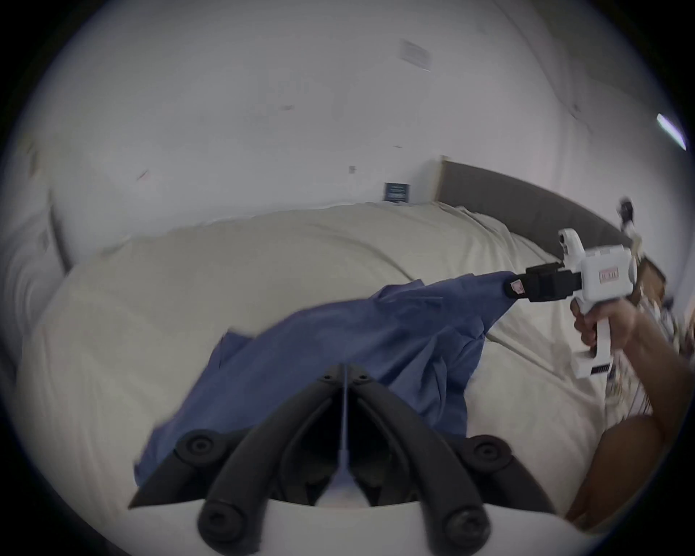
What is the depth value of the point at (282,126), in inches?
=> 26.8 inches
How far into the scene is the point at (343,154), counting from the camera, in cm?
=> 87.0 centimetres
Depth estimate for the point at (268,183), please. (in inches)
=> 31.2 inches
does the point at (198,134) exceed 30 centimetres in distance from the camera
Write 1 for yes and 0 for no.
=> 1
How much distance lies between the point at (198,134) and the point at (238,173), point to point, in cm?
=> 25.6 centimetres
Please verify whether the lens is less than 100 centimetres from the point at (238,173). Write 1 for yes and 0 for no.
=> 1
